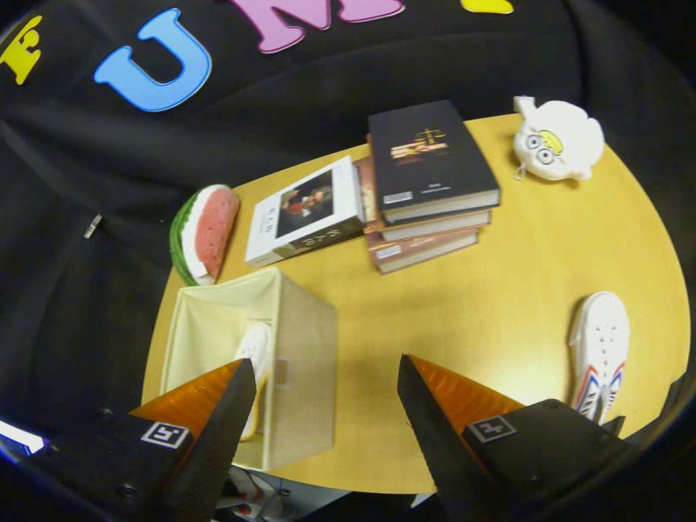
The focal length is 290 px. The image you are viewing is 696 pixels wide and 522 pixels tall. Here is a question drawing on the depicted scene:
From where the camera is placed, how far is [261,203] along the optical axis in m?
0.646

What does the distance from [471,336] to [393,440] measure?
0.640 ft

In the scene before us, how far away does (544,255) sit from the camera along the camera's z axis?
36.3 cm

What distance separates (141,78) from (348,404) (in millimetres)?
1005

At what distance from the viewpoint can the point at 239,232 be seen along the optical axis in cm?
71.0

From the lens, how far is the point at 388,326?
0.416 meters

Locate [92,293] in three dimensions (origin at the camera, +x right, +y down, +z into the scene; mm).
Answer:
(-991, 160, 779)

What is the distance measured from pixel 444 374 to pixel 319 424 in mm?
281

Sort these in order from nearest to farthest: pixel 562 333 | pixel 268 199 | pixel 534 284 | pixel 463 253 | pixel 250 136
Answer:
pixel 562 333 < pixel 534 284 < pixel 463 253 < pixel 268 199 < pixel 250 136

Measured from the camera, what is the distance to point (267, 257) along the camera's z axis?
0.555m

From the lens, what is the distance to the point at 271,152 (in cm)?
79.3

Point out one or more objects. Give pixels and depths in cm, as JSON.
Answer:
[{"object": "watermelon-slice toy", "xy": [207, 232], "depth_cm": 58.6}, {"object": "round yellow table", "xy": [458, 320], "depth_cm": 37.5}, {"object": "beige fabric storage box", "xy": [292, 363], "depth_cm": 29.7}, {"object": "white plush toy", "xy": [557, 140], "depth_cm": 34.0}]

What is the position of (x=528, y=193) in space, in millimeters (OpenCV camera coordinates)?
(327, -135, 428)

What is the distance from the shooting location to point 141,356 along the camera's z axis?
2.902 ft

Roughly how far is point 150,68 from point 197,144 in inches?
13.38

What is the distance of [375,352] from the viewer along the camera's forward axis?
0.401 meters

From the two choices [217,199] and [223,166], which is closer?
[217,199]

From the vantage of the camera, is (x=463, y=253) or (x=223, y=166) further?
(x=223, y=166)
